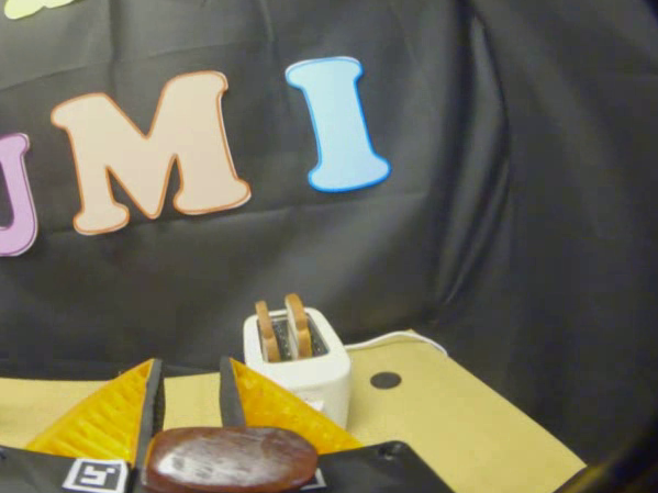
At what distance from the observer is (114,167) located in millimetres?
573

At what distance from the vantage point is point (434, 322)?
31.72 inches

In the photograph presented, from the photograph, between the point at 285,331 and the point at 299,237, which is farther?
the point at 299,237

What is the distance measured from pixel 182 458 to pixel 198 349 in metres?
0.722

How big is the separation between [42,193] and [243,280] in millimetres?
473

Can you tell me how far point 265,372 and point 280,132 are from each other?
0.503 metres

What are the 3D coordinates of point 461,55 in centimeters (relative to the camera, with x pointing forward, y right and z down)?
(73.7, 39.7, -51.0)

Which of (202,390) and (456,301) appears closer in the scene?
(202,390)

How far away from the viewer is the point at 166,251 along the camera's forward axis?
63.5 centimetres

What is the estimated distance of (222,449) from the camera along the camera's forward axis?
58 millimetres

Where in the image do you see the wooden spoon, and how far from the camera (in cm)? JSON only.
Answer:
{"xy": [227, 462], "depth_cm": 5.4}

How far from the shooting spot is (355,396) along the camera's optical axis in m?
0.560

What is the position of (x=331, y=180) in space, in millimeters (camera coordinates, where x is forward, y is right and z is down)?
(692, 8, -145)

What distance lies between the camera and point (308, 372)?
0.390 m

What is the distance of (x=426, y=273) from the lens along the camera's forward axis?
2.524 ft

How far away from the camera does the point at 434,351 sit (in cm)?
68.1

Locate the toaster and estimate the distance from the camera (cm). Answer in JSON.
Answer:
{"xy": [298, 361], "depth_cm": 40.8}

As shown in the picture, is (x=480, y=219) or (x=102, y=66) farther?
(x=480, y=219)

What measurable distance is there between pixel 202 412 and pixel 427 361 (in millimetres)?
427
